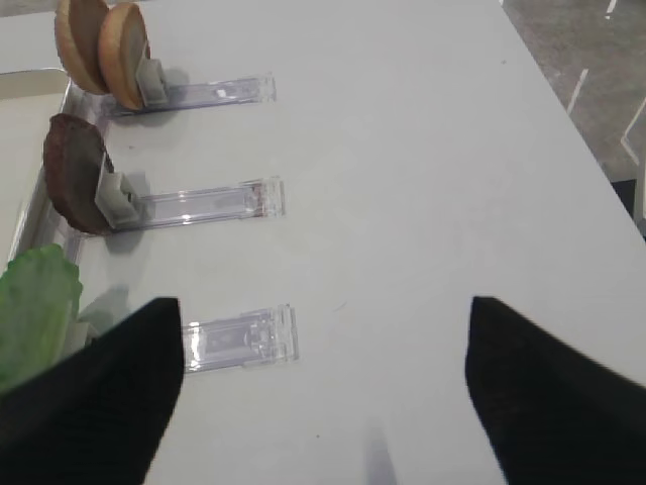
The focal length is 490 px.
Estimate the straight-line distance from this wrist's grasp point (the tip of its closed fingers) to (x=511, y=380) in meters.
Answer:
0.045

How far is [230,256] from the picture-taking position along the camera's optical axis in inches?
15.27

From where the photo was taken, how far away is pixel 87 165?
0.365m

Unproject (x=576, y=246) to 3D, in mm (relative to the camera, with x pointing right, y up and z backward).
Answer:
(192, -15, -380)

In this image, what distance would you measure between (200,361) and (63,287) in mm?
99

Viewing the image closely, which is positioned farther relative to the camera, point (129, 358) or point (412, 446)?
point (412, 446)

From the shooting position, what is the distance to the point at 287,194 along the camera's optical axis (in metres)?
0.424

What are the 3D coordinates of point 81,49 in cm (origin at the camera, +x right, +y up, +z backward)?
(-20.7, 15.0, -42.0)

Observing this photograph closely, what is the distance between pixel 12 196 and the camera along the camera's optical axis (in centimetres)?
43.5

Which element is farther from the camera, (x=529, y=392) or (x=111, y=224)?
(x=111, y=224)

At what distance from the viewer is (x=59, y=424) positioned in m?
0.068

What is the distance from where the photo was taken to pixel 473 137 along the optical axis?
45.4 centimetres

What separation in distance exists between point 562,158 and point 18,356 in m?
0.428

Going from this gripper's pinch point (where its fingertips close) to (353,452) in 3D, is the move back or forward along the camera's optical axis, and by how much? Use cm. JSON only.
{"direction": "forward", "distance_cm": 17.6}

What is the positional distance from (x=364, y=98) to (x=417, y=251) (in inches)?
7.42

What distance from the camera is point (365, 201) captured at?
41.4 cm

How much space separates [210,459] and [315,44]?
16.99 inches

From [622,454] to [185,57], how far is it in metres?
0.568

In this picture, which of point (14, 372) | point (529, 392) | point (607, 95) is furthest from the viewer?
point (607, 95)

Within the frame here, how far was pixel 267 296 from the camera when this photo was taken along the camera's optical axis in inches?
14.34

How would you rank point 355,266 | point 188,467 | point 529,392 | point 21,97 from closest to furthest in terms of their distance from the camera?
point 529,392, point 188,467, point 355,266, point 21,97

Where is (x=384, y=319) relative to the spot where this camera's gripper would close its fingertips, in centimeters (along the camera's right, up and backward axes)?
(4.2, -4.1, -22.6)

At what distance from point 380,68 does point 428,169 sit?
0.151 meters

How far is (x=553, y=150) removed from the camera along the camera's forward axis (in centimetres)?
44.1

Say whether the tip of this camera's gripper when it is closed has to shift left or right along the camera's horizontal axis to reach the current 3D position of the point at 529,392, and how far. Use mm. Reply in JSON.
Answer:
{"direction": "right", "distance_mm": 37}

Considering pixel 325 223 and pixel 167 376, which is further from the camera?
pixel 325 223

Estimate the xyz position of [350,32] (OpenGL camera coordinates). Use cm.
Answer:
(2.8, 22.1, -56.4)
